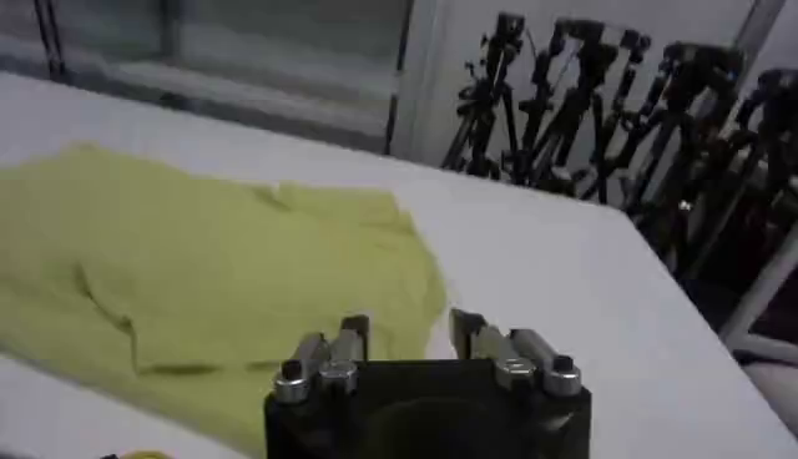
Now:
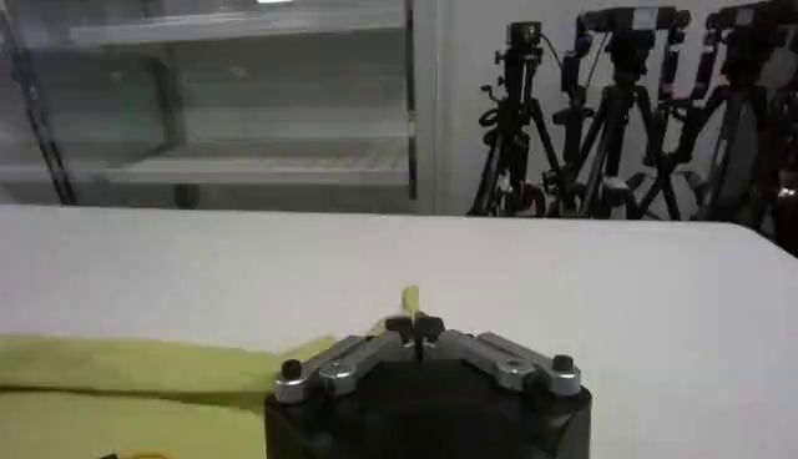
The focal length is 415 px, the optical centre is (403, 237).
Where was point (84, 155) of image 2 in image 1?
[82, 43]
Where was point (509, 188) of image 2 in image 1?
[470, 159]
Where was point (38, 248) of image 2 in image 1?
[65, 120]
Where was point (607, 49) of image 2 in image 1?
[578, 55]
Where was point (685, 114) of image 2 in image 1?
[631, 126]
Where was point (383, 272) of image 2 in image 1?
[351, 189]
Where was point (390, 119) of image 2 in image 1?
[378, 75]
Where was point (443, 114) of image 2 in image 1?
[428, 80]
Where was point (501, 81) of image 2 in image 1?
[483, 62]
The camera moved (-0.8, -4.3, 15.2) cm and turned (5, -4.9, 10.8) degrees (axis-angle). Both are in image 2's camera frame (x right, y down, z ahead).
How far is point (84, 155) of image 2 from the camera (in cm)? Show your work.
In image 1: (82, 43)
Lens distortion: small
Without the rotation = (82, 43) rotated by (-5, 4.9, -10.8) degrees = (119, 149)
Shift in x = 119 - 84 = 35 px
Pixels from centre = 119 - 403 = -284 px
Depth = (focal length * move right - pixels from centre * move ahead) / shift = (415 * (-0.8) - (-284) * 15.2) / 35 = (-332 - (-4316.8)) / 35 = 3984.8 / 35 = 113.9 cm
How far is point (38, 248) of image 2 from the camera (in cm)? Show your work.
In image 1: (65, 120)
Lens distortion: small
Without the rotation = (65, 120) rotated by (-5, 4.9, -10.8) degrees = (113, 221)
Shift in x = 113 - 38 = 75 px
Pixels from centre = 113 - 403 = -290 px
Depth = (focal length * move right - pixels from centre * move ahead) / shift = (415 * (-0.8) - (-290) * 15.2) / 75 = (-332 - (-4408)) / 75 = 4076 / 75 = 54.3 cm
